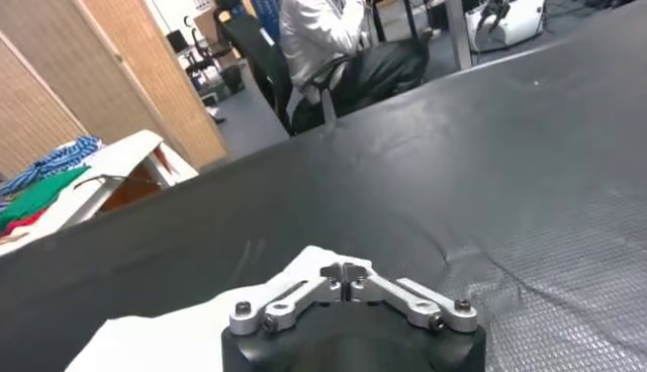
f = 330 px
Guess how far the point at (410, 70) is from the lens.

about 1467 millimetres

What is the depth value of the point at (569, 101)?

about 339 millimetres

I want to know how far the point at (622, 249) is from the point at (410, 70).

about 1394 millimetres

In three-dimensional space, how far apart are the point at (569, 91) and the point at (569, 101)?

about 21 millimetres

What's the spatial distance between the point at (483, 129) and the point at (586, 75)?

about 127 millimetres

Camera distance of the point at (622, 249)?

about 211 millimetres

